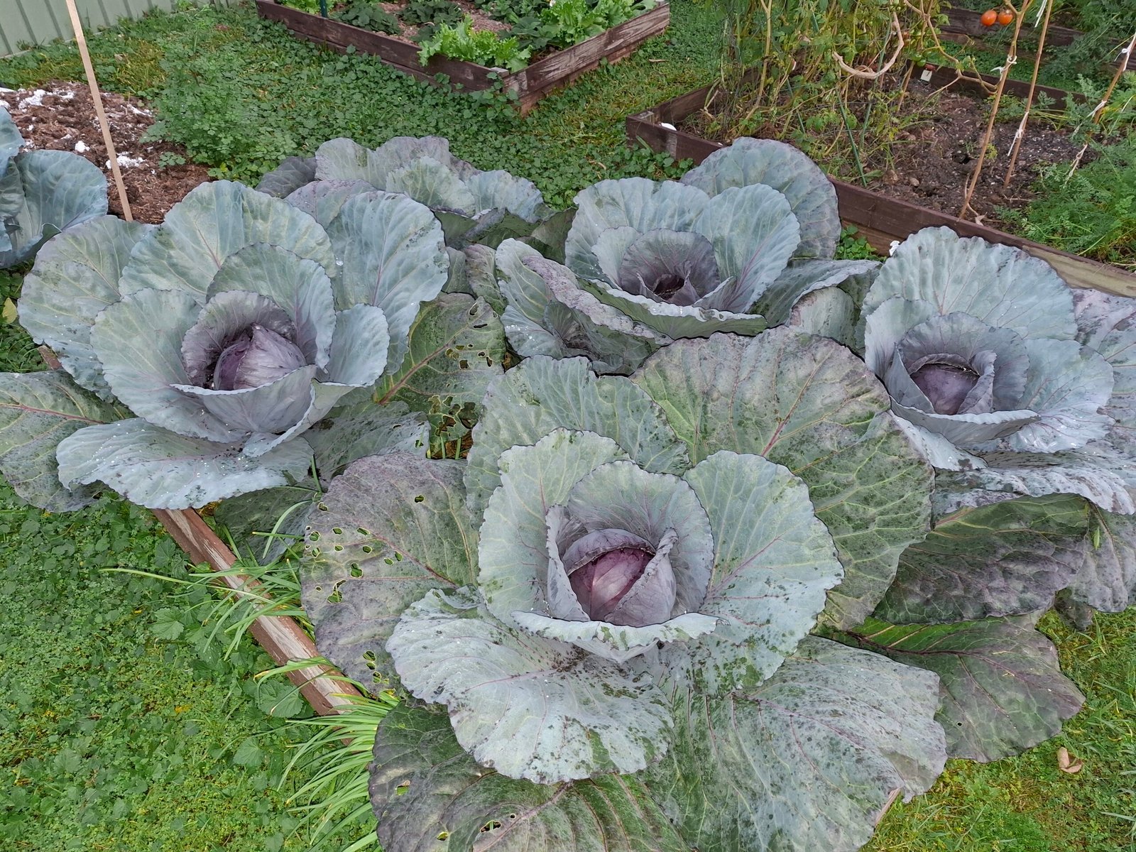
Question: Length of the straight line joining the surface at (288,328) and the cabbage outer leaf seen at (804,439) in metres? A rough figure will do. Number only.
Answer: 0.63

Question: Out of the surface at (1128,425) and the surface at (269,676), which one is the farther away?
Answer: surface at (269,676)

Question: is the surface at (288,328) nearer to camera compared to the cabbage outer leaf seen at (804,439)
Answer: No.

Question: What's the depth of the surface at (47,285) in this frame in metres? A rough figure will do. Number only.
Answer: 1.11

